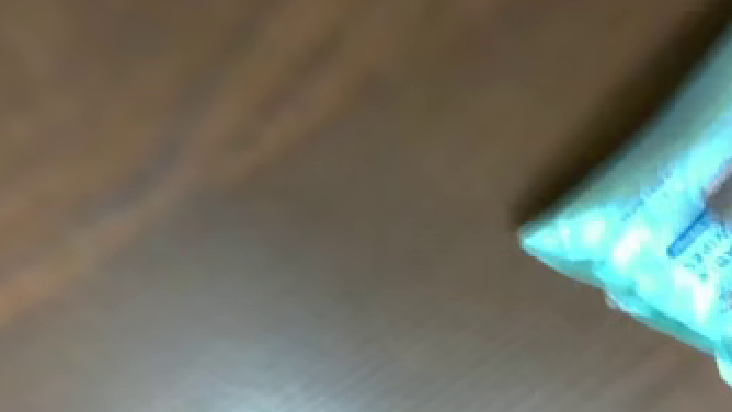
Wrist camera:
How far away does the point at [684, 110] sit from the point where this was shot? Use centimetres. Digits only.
25.9

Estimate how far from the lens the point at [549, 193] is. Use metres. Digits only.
0.280

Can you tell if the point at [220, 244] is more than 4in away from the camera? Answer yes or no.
Yes.

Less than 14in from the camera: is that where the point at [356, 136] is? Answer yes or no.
Yes.

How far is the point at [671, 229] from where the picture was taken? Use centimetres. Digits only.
25.3

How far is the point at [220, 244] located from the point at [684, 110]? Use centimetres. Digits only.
16.6

